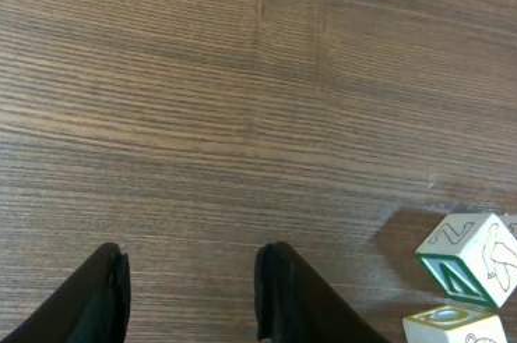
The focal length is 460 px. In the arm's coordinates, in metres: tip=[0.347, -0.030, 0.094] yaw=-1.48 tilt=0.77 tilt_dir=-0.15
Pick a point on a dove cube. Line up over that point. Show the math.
Dove cube: pixel (475, 260)
Spot straight below the gripper: (139, 252)
Offset right in the picture ≈ 0.145 m
Offset up in the picture ≈ -0.002 m
Picture right, in the arm's axes = (cos(yaw), sin(yaw)) = (cos(-1.48), sin(-1.48)) = (0.091, -0.996)
Picture up, in the arm's axes = (-sin(yaw), cos(yaw)) = (0.996, 0.091)
Move = offset right · picture right + offset up · picture up = 0.145 · (0.091, -0.996) + (-0.002) · (0.996, 0.091) = (0.011, -0.145) m
New position = tip + move = (0.347, -0.030) + (0.011, -0.145) = (0.358, -0.175) m
Length of the move = √(0.011² + (-0.145)²) = 0.145 m
Already lined up (within 0.02 m)? 0.145 ≥ 0.02, so no
